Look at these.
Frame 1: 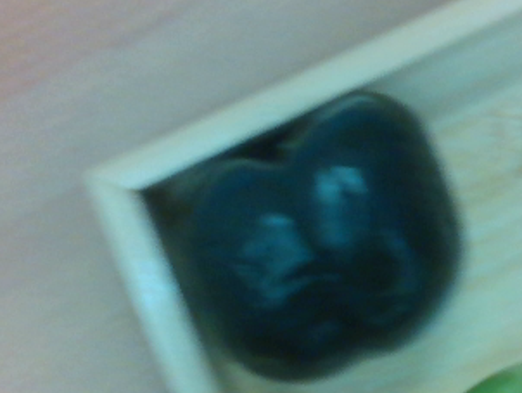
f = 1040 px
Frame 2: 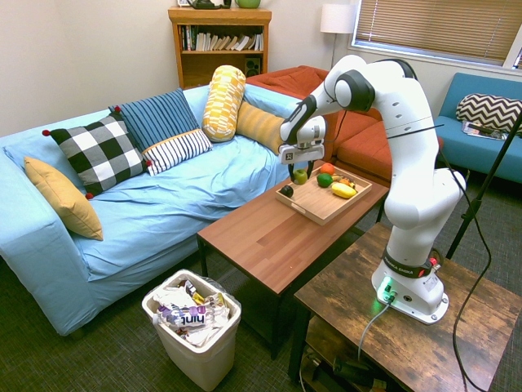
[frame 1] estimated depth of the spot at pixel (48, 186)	28 centimeters.
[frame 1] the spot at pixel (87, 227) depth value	28 centimeters.
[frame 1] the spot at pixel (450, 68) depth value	25 centimeters.
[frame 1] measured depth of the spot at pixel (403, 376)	25 centimeters.
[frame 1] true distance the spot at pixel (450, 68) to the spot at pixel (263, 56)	5 centimeters.
